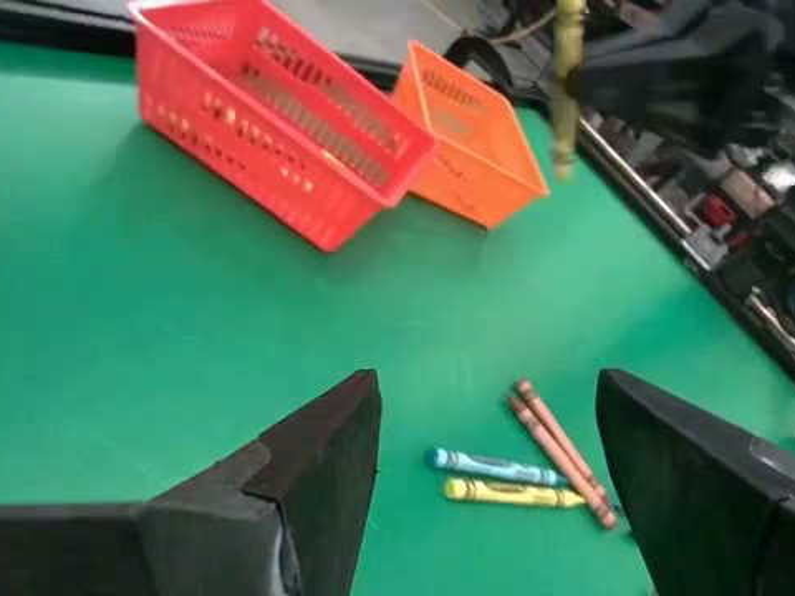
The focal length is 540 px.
Question: Seen by the camera, which item is not farther right, the yellow crayon at 469,489 or the brown crayon at 605,515?
Answer: the yellow crayon

Question: A vertical line sweeps across the photo from left to right. Which does it reach last, the brown crayon at 605,515 or the yellow crayon at 469,489?
Answer: the brown crayon

